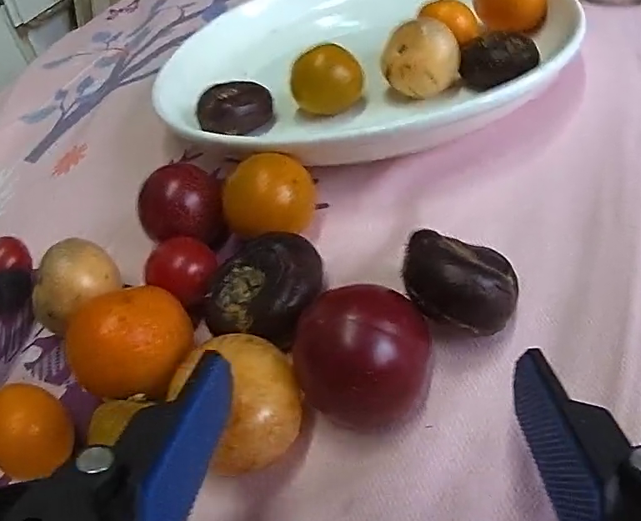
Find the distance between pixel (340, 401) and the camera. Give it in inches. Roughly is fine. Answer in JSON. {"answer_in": 6}
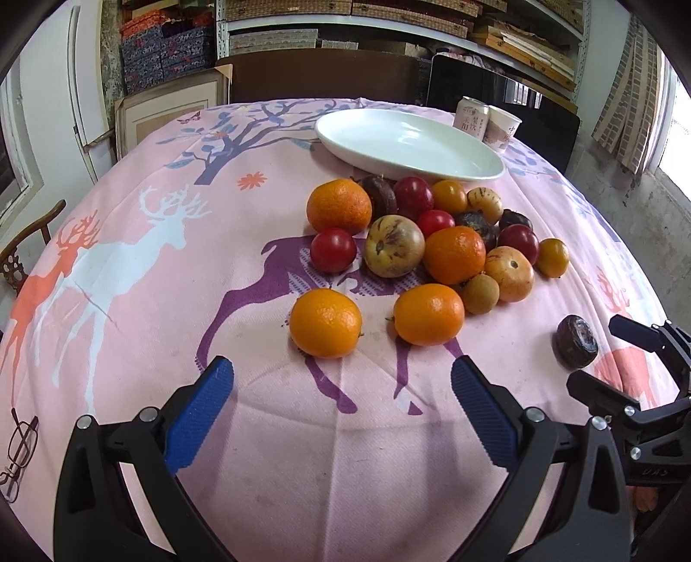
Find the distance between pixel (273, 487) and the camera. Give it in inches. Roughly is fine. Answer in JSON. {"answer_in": 4}
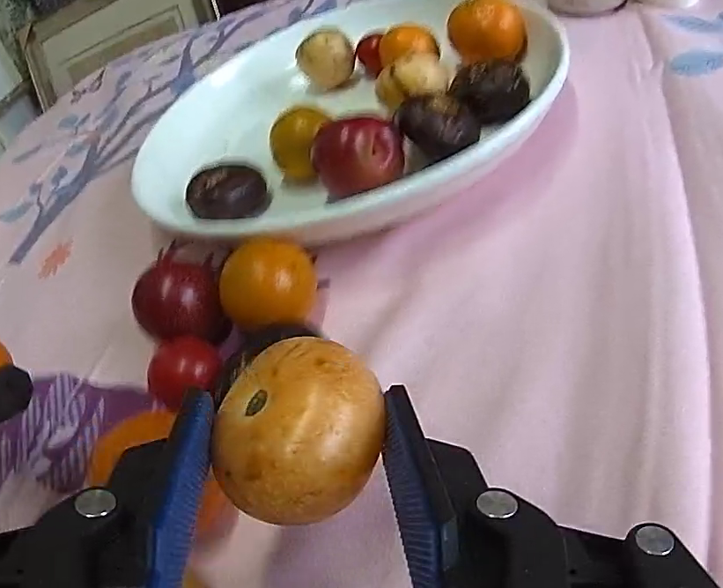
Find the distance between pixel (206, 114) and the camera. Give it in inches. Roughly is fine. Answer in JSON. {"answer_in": 14}
